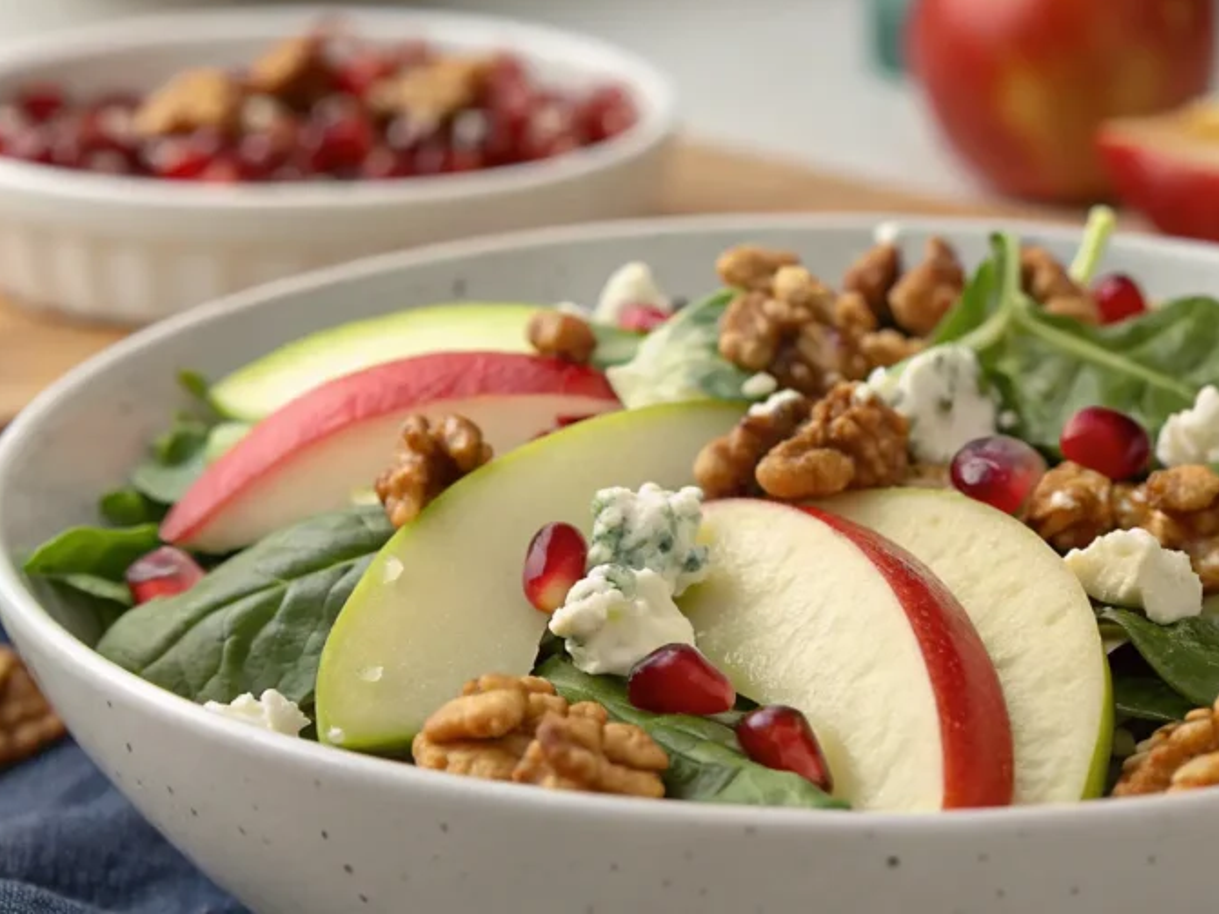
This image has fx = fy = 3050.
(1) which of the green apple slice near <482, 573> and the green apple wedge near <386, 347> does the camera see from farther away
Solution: green apple wedge
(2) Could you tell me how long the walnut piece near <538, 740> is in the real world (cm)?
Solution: 2.7
